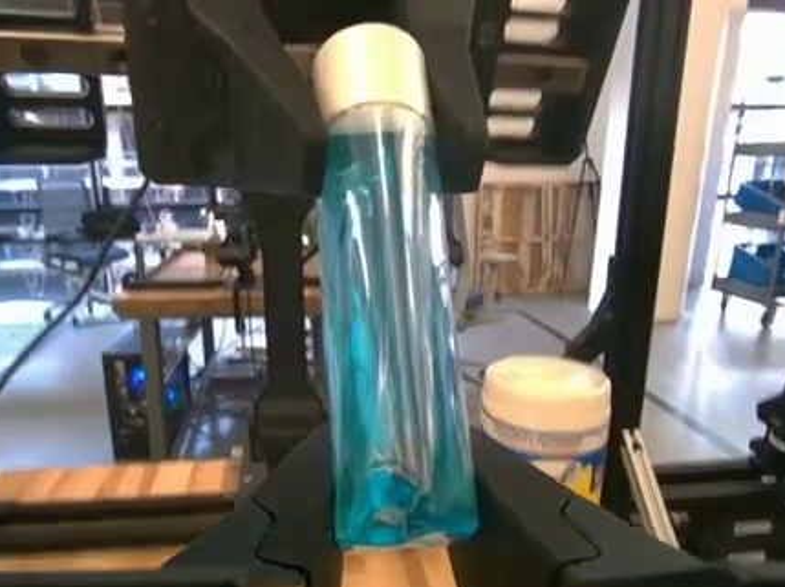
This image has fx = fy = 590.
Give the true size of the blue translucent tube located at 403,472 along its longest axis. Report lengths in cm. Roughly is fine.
7

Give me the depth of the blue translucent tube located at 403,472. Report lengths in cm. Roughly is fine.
8

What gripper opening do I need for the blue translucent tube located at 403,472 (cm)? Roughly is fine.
2

